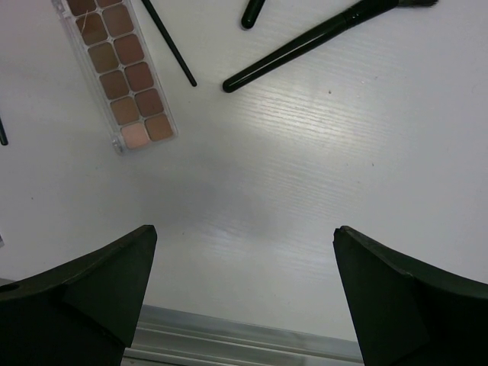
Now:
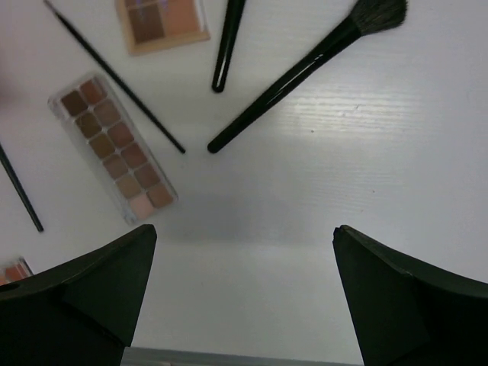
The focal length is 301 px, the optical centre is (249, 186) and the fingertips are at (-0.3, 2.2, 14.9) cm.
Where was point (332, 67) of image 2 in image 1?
[360, 32]
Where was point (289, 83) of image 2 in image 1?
[319, 37]
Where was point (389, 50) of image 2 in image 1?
[416, 29]
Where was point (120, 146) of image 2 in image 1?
[125, 62]
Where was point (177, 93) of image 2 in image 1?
[201, 18]
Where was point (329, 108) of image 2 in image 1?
[348, 74]
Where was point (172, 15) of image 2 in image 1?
out of view
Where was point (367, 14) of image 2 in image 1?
out of view
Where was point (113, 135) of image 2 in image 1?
[120, 47]
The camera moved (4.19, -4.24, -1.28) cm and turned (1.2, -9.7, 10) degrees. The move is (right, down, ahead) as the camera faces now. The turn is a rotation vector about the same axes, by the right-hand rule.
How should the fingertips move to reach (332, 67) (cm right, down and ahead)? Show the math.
Match in image 1: (360, 32)
Lens distortion: small
Corrected for the turn = (360, 32) rotated by (-1.2, 9.7, -10) degrees = (389, 6)
Disparity in y = 6 − 67 = -61 px
Pixels from centre = 6 − 186 = -180 px
Depth = (focal length × move down − pixels from centre × move ahead) ÷ disparity = (301 × (-4.24) − (-180) × (-1.28)) ÷ (-61) = (-1276.24 − 230.4) ÷ (-61) = -1506.64 ÷ (-61) = 24.7 cm
Right of the camera = (x − centre x) × depth ÷ focal length = (332 − 249) × 24.7 ÷ 301 = 6.8 cm
Down from the camera = (y − centre y) × depth ÷ focal length = (67 − 186) × 24.7 ÷ 301 = -9.8 cm
From the fingertips = (right, down, depth) − fingertips = (6.8, -9.8, 24.7) − (-0.3, 2.2, 14.9) = (7.1, -12.0, 9.8) cm
If I closed now, would that point be between the fingertips? no
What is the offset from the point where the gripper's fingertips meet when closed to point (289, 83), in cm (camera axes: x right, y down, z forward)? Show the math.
Match in image 1: (319, 37)
Lens distortion: small
Corrected for the turn = (319, 37) rotated by (-1.2, 9.7, -10) degrees = (346, 23)
Disparity in y = 23 − 83 = -60 px
Pixels from centre = 23 − 186 = -163 px
Depth = (focal length × move down − pixels from centre × move ahead) ÷ disparity = (301 × (-4.24) − (-163) × (-1.28)) ÷ (-60) = (-1276.24 − 208.64) ÷ (-60) = -1484.88 ÷ (-60) = 24.7 cm
Right of the camera = (x − centre x) × depth ÷ focal length = (289 − 249) × 24.7 ÷ 301 = 3.3 cm
Down from the camera = (y − centre y) × depth ÷ focal length = (83 − 186) × 24.7 ÷ 301 = -8.5 cm
From the fingertips = (right, down, depth) − fingertips = (3.3, -8.5, 24.7) − (-0.3, 2.2, 14.9) = (3.6, -10.7, 9.8) cm
If I closed now, would that point be between the fingertips? no
